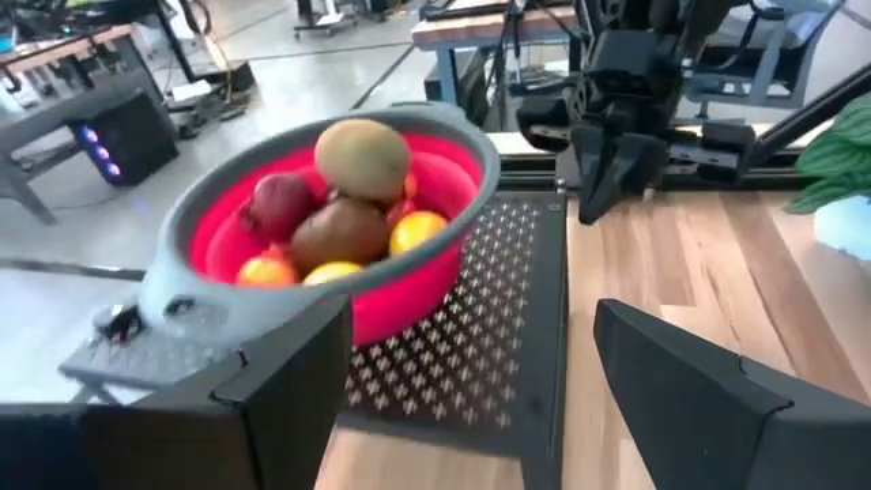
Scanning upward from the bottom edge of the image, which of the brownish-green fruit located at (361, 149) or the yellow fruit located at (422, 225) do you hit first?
the yellow fruit
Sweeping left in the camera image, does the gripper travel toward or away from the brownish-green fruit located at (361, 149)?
toward
